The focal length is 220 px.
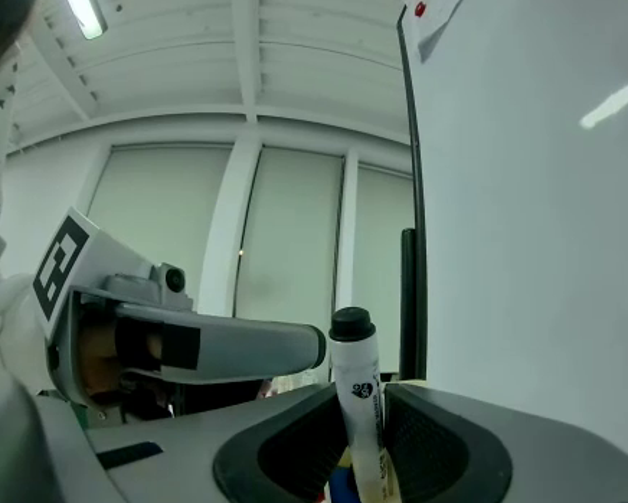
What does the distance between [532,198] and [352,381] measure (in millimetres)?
138

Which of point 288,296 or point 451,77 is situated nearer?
point 451,77

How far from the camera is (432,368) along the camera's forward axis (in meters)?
0.17

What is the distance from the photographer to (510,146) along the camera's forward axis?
0.10 metres

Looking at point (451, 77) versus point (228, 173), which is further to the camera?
point (228, 173)

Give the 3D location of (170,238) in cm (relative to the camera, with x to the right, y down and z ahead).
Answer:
(-110.9, -11.2, 161.9)

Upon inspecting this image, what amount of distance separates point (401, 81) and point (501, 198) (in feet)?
5.78

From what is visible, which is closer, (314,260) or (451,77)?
(451,77)

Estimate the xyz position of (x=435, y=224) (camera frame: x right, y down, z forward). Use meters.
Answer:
(0.118, -0.029, 0.192)

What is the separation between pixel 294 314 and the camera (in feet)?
5.04

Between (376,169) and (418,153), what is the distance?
1.80 metres

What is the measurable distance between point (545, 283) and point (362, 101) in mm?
1924

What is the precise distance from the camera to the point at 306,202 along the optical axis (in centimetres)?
174.1

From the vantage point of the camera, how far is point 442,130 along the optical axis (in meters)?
0.19

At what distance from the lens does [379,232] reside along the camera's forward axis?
5.689 ft

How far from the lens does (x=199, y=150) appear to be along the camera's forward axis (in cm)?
181.3

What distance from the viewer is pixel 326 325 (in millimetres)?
1531

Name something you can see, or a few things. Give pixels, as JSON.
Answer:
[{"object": "whiteboard", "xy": [624, 264]}]
